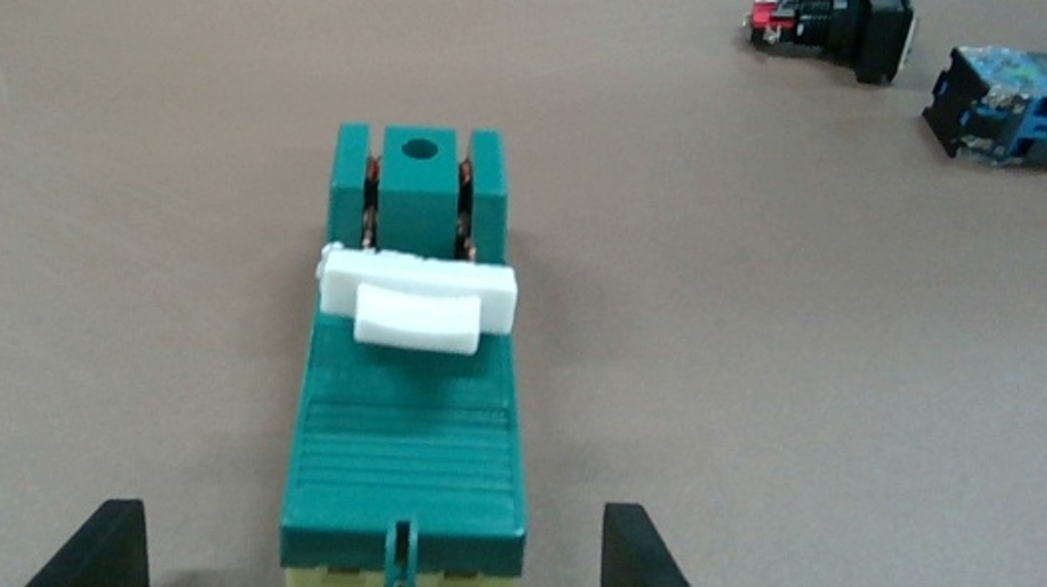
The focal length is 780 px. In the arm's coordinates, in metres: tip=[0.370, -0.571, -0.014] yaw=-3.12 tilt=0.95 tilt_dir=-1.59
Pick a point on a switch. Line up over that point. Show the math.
Switch: pixel (412, 404)
Where the gripper would land: (375, 546)
Error right in the image: about 0.006 m
Error up in the image: about 0.012 m
Image right, in the arm's axes = (cos(yaw), sin(yaw)) = (cos(-3.12), sin(-3.12)) = (-1.000, -0.022)
Image up, in the arm's axes = (-sin(yaw), cos(yaw)) = (0.022, -1.000)
Move = error right * image right + error up * image up = 0.006 * (-1.000, -0.022) + 0.012 * (0.022, -1.000) = (-0.006, -0.012) m
Goal = tip + move = (0.370, -0.571) + (-0.006, -0.012) = (0.364, -0.583) m
Length of the move = sqrt((-0.006)^2 + (-0.012)^2) = 0.013 m
Lined up to begin with (within 0.02 m)? 0.013 < 0.02, so yes
